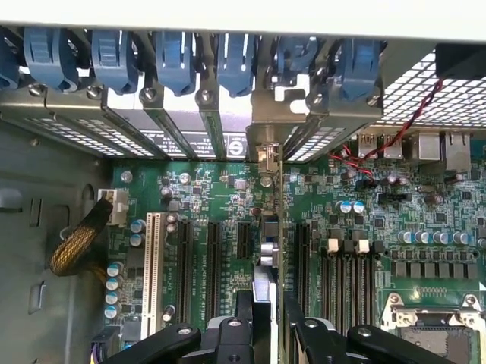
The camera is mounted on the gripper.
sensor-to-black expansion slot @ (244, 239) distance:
21.1 centimetres
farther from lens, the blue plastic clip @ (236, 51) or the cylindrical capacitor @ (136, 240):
The cylindrical capacitor
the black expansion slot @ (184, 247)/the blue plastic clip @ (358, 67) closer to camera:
The blue plastic clip
